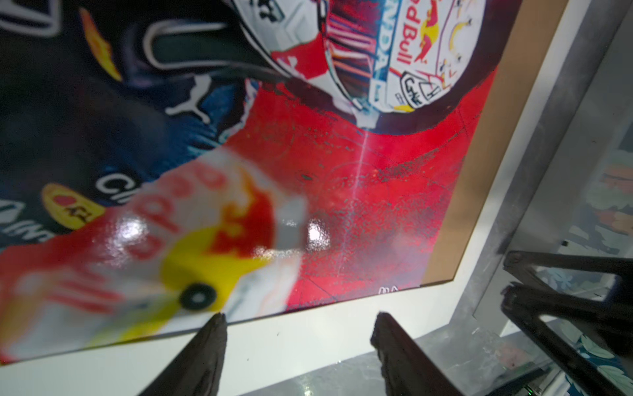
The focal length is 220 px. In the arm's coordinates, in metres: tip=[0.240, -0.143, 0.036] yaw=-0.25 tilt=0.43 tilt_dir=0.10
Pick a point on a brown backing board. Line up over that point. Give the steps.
Brown backing board: at (539, 15)
Spot straight below the gripper: (283, 289)
Error right in the image ≈ 0.149 m
Error up in the image ≈ 0.130 m
Image right, in the arm's axes = (cos(yaw), sin(yaw)) = (cos(-0.25), sin(-0.25)) = (0.969, -0.247)
Image up, in the arm's axes = (-sin(yaw), cos(yaw)) = (0.247, 0.969)
Move = error right · image right + error up · image up = 0.149 · (0.969, -0.247) + 0.130 · (0.247, 0.969) = (0.176, 0.089) m
New position = tip + move = (0.240, -0.143) + (0.176, 0.089) = (0.416, -0.054) m
Distance to move = √(0.176² + 0.089²) = 0.197 m
Lined up before the move (within 0.02 m)? 0.197 ≥ 0.02, so no
